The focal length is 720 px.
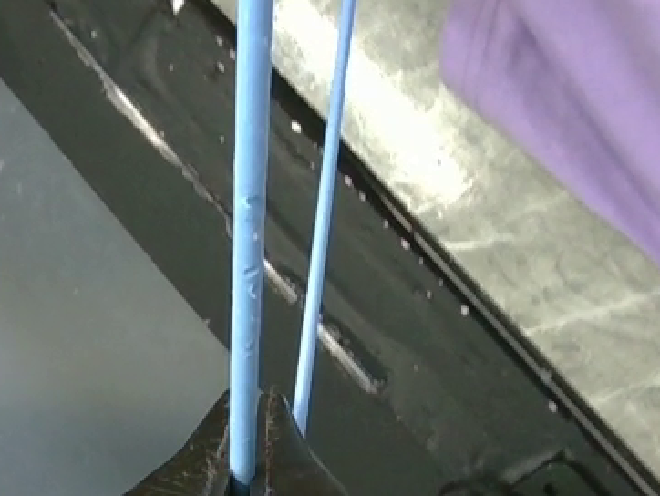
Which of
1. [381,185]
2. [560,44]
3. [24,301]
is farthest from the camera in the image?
[24,301]

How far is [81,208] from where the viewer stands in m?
0.42

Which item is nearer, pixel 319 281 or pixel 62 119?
pixel 319 281

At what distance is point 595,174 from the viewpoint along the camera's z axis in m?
0.31

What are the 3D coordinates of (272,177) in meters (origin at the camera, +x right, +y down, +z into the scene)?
(-0.030, -0.035, 0.368)

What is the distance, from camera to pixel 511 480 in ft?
1.09

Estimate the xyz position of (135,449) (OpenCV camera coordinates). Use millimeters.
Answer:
(-120, 124, 426)

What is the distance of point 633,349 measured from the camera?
12.13 inches

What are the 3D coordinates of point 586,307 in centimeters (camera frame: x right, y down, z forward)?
(11.0, 2.6, 31.4)

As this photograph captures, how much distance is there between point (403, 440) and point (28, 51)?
1.027ft

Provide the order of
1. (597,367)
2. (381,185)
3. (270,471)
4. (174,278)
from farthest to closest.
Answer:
1. (174,278)
2. (381,185)
3. (597,367)
4. (270,471)

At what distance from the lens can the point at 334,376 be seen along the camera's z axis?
364 mm

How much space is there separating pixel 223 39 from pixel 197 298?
0.449 ft

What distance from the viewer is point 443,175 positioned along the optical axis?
13.18 inches

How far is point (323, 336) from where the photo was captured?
36.4cm

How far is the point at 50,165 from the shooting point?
1.408 feet

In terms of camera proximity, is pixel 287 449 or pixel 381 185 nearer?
pixel 287 449

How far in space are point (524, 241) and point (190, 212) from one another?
175 mm

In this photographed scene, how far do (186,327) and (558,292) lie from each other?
0.20m

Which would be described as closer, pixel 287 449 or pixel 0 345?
pixel 287 449

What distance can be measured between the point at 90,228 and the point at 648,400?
1.016 ft

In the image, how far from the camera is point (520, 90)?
0.31m

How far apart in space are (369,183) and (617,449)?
16.4 centimetres
